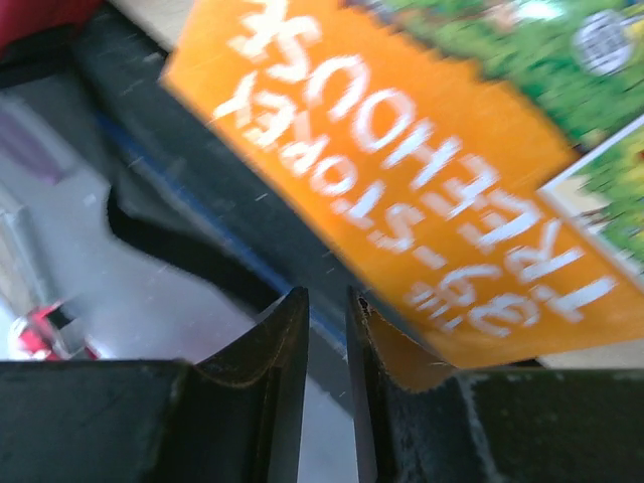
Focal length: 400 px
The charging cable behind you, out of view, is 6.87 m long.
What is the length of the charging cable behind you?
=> 6.87 m
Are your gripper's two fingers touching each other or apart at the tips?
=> The tips are apart, with a gap between them.
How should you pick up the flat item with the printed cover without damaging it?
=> Grip it gently by an edge and keep it flat so the cover doesn't bend or crease.
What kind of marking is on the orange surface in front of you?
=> It has large white hand-drawn style capital letters, which appear rotated in your view.
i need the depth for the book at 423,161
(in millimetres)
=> The book at 423,161 lies at roughly 91 millimeters from the camera.
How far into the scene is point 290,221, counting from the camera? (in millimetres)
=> The camera sees point 290,221 at a depth of 165 millimeters.
